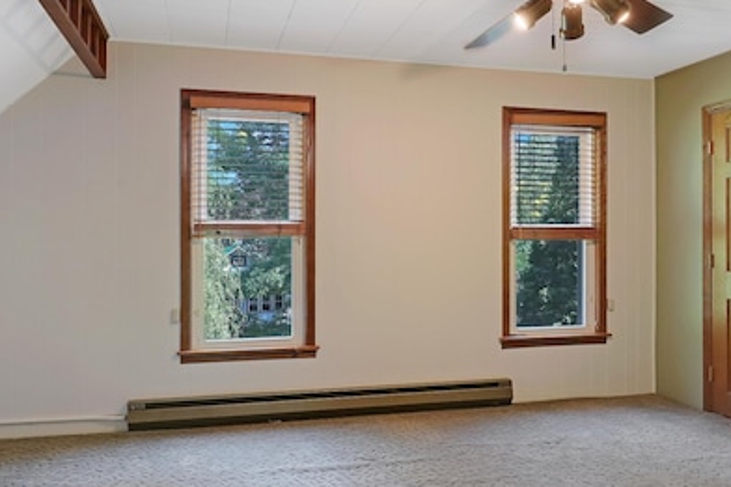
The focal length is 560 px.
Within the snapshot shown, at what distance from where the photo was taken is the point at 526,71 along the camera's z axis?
4102 millimetres

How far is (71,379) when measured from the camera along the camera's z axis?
10.7 ft

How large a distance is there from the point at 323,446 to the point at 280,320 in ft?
2.97

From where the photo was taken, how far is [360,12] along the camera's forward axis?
2994 mm

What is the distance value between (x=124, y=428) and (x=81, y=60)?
2.17 m

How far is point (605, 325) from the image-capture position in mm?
4252

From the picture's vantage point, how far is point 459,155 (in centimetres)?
397

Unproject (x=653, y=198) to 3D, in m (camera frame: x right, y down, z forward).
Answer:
(2.17, -0.34, 4.36)

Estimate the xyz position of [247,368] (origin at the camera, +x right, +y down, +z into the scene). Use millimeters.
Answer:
(-764, 798, 3543)

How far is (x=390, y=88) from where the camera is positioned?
383cm

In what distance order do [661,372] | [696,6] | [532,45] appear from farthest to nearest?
[661,372]
[532,45]
[696,6]

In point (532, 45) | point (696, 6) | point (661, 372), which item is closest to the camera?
point (696, 6)

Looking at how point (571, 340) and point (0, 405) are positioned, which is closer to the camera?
point (0, 405)

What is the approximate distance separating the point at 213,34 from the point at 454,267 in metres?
2.17

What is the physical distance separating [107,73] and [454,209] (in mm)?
2401

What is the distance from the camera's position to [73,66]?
10.6 feet

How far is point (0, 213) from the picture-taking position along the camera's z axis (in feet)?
10.4

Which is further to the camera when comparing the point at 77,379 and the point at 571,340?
the point at 571,340

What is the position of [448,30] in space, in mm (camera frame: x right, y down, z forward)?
(474, -1236, 3291)

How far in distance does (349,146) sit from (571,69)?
5.72 feet

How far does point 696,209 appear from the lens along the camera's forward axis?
4.01 m

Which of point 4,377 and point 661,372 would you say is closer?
point 4,377

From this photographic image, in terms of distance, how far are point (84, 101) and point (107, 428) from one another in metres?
1.97
